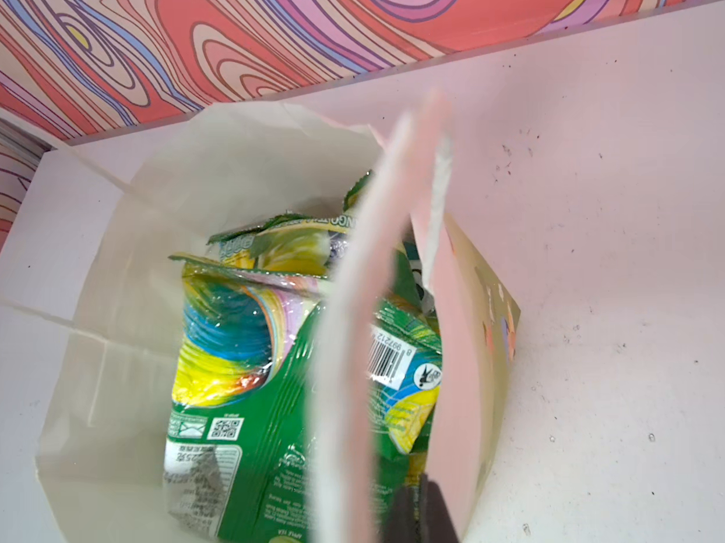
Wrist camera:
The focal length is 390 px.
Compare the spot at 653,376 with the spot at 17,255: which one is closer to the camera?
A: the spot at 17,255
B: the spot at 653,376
B
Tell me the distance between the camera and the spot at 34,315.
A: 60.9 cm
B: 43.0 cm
A
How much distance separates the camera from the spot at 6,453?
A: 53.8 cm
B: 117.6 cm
A
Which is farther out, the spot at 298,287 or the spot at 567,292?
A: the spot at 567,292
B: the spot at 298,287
A
